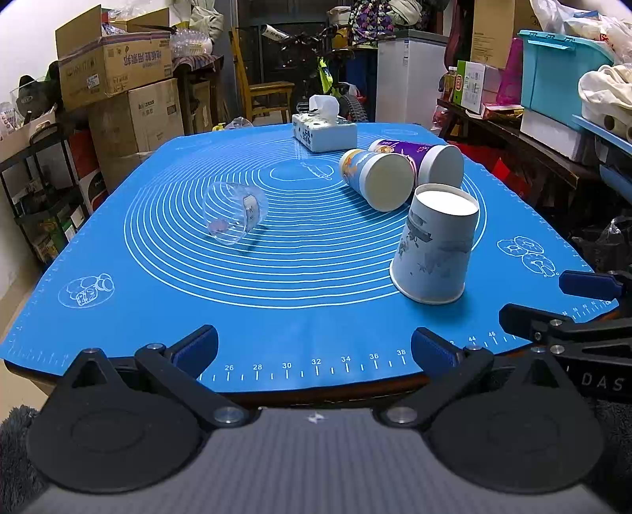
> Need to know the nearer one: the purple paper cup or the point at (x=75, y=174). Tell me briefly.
Looks like the purple paper cup.
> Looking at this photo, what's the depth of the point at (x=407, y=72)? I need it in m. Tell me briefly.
It's about 1.327 m away.
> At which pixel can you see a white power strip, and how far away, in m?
I can't tell, because I don't see any white power strip.
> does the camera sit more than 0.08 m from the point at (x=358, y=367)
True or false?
true
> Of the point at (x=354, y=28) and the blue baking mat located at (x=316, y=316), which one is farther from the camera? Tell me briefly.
The point at (x=354, y=28), by depth.
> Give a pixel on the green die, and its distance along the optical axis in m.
I can't spot any green die.
